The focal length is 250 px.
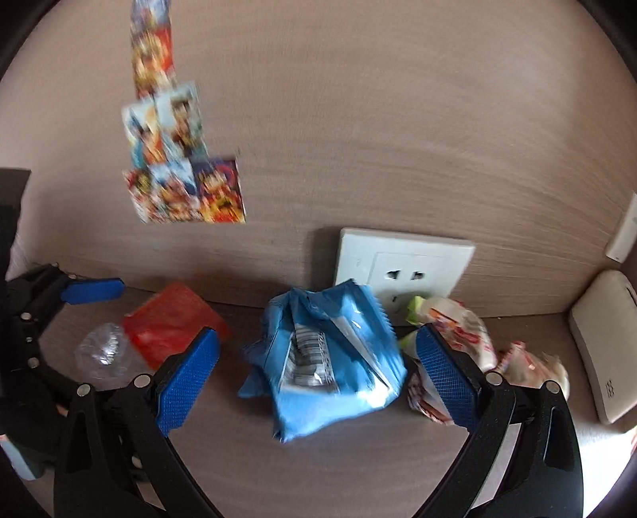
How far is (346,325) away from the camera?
0.373ft

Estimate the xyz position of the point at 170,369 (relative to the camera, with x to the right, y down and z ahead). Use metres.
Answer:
(-0.054, 0.040, 0.072)

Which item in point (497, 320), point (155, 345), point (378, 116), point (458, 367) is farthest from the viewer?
point (497, 320)

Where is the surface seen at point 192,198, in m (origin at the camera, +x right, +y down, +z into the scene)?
(-0.077, -0.039, 0.133)

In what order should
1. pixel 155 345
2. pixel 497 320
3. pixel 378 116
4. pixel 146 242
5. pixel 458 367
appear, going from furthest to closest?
pixel 497 320
pixel 146 242
pixel 155 345
pixel 378 116
pixel 458 367

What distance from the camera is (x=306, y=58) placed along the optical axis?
0.263 feet

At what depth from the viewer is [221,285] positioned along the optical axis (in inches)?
7.27

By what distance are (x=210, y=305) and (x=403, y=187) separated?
17.3 centimetres

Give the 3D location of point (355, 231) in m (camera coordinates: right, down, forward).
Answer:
(0.022, -0.017, 0.138)

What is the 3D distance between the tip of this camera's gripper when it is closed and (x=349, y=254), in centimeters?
4.7

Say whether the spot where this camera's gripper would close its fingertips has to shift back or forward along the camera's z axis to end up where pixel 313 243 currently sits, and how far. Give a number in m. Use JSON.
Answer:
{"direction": "forward", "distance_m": 0.021}

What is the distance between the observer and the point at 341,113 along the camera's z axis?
3.86 inches

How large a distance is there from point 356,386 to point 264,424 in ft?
0.243

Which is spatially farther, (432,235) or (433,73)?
(432,235)

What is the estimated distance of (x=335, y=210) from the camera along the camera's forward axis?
13.4 centimetres

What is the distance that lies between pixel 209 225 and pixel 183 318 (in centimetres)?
6.2

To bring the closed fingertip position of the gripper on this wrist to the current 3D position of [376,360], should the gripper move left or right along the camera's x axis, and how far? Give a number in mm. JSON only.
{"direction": "right", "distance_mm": 27}

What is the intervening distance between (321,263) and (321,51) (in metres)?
0.125

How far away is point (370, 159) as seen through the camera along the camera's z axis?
11.3 cm

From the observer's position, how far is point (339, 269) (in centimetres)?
15.1

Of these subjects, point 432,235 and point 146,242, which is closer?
point 432,235

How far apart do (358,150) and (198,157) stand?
85 millimetres

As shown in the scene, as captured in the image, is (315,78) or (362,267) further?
(362,267)

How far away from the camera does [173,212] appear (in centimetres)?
14.0

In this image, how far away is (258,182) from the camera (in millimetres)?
125

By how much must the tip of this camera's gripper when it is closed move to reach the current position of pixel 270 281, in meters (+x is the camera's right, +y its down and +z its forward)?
(-0.035, -0.022, 0.047)

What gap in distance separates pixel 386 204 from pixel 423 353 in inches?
3.14
